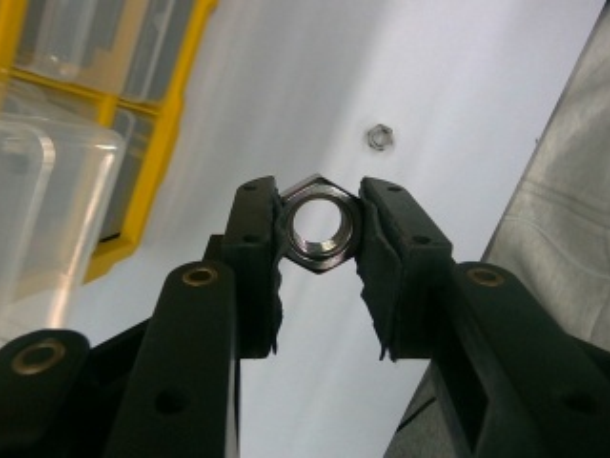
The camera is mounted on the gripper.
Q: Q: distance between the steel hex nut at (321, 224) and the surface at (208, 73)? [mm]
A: Looks like 175 millimeters.
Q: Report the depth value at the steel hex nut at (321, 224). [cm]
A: Depth: 39.4 centimeters.
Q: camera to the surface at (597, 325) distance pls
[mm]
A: It's roughly 381 millimeters from the lens.
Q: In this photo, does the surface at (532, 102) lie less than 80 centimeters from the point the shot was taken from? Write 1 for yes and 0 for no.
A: 1
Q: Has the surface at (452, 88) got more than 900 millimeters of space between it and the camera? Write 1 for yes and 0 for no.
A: 0
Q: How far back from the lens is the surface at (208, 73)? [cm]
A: 38.0 centimeters.
